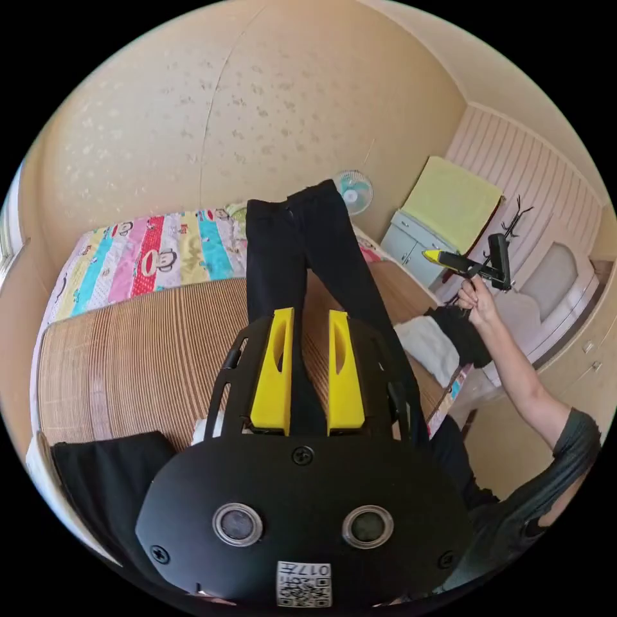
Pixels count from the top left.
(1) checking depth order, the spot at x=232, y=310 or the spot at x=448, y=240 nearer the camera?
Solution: spot at x=232, y=310
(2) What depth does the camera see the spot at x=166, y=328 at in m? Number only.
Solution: 0.420
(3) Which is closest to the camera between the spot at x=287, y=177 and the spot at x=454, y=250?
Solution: spot at x=287, y=177
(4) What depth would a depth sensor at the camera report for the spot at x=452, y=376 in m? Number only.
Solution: 0.626
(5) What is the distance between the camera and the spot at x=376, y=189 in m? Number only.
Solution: 1.542
